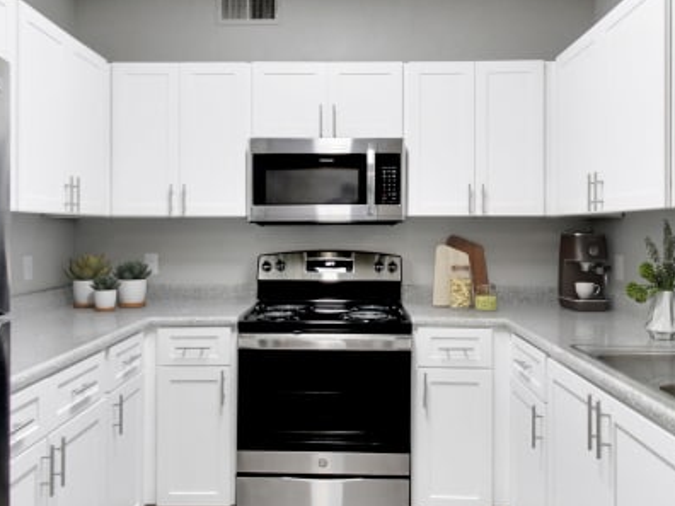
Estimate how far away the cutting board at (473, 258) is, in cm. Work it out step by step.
Opposite edges: (454, 234), (488, 284)
Actual size ≈ 32.4 cm
Size in the image = √((488 − 454)² + (284 − 234)²) = 60 px
Focal length ≈ 630 px
Depth = focal length × actual size ÷ size in the image = 630 × 32.4 ÷ 60 = 340.2 cm
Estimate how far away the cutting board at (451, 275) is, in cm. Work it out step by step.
Opposite edges: (447, 244), (444, 307)
Actual size ≈ 32.7 cm
Size in the image = √((447 − 444)² + (307 − 244)²) = 63 px
Depth = focal length × actual size ÷ size in the image = 630 × 32.7 ÷ 63 = 327.0 cm
